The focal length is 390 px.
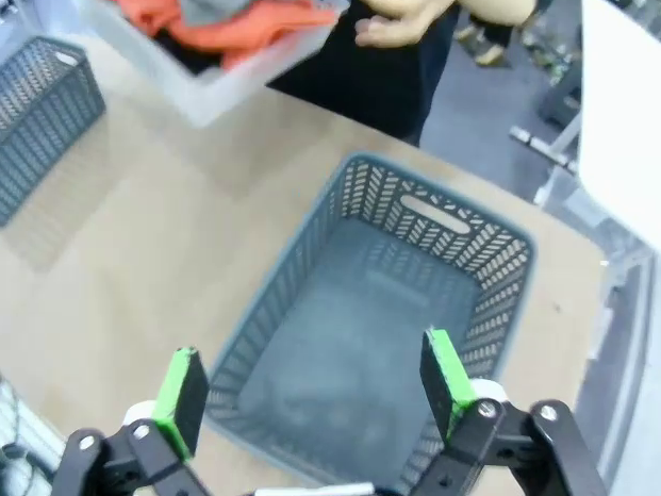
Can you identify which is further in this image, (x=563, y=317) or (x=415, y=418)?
(x=563, y=317)

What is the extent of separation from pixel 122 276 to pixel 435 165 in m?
0.459

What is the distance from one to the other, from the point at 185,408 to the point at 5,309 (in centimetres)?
52.2

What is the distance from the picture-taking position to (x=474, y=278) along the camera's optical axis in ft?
1.541

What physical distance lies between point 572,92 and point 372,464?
2.110 meters

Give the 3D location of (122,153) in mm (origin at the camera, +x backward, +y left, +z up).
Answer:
(-526, 318, 146)

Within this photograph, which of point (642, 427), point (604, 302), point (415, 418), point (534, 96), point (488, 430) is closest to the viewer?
point (488, 430)

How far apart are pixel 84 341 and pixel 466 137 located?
5.821 feet

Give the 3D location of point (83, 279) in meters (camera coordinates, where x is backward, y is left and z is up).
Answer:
(-0.440, 0.327, -0.039)

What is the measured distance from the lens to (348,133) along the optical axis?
56.3 centimetres

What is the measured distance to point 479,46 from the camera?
206.9cm

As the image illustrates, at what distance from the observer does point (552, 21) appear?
7.916ft

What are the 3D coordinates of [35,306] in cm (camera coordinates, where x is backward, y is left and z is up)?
(-41.9, 40.5, -7.6)

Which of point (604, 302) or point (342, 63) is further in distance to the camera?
point (604, 302)

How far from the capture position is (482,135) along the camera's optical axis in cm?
176.6

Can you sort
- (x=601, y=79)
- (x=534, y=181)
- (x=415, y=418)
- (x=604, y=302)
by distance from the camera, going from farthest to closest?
(x=534, y=181) > (x=604, y=302) > (x=601, y=79) > (x=415, y=418)

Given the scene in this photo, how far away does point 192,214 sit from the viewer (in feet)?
1.605

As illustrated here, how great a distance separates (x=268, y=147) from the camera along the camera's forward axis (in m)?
0.542

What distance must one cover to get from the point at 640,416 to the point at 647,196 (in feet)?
3.739

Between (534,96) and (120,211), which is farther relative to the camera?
(534,96)

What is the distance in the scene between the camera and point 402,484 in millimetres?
349

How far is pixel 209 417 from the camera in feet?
0.901

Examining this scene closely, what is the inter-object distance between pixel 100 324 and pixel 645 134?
114.0 cm
